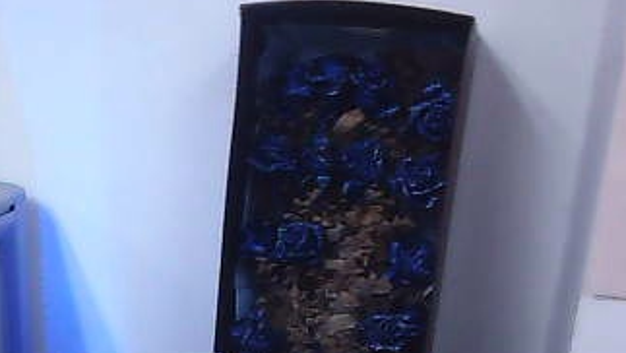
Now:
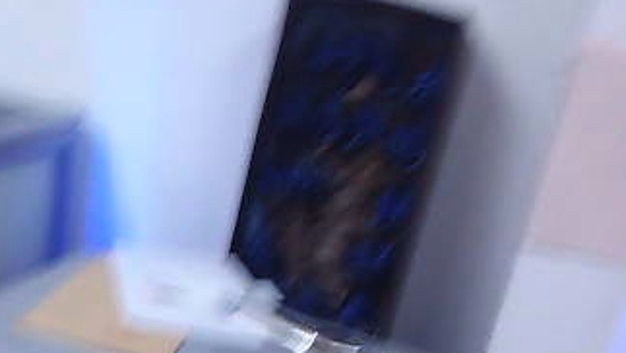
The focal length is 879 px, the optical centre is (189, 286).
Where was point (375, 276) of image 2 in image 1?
[399, 350]
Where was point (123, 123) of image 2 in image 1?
[71, 200]
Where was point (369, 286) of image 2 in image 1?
out of view
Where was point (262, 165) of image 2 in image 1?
[242, 234]
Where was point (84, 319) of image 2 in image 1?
out of view
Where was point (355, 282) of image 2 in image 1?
out of view
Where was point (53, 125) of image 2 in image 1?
out of view
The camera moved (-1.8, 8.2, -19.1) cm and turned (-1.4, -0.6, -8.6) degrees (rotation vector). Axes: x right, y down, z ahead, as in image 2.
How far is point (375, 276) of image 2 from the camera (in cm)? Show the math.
In image 1: (399, 350)
Lens distortion: small
Without the rotation = (399, 350) rotated by (1.4, 0.6, 8.6) degrees = (398, 360)
Shift in y = 360 − 276 = 84 px
Pixels from centre = 360 − 286 = 74 px
Depth = (focal length × move down − pixels from centre × move ahead) ÷ shift = (879 × 8.2 − 74 × (-19.1)) ÷ 84 = (7207.8 − (-1413.4)) ÷ 84 = 8621.2 ÷ 84 = 102.6 cm
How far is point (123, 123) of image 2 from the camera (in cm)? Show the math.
In image 1: (71, 200)
Lens distortion: small
Without the rotation = (71, 200) rotated by (1.4, 0.6, 8.6) degrees = (96, 162)
Shift in y = 162 − 123 = 39 px
Pixels from centre = 162 − 286 = -124 px
Depth = (focal length × move down − pixels from centre × move ahead) ÷ shift = (879 × 8.2 − (-124) × (-19.1)) ÷ 39 = (7207.8 − 2368.4) ÷ 39 = 4839.4 ÷ 39 = 124.1 cm
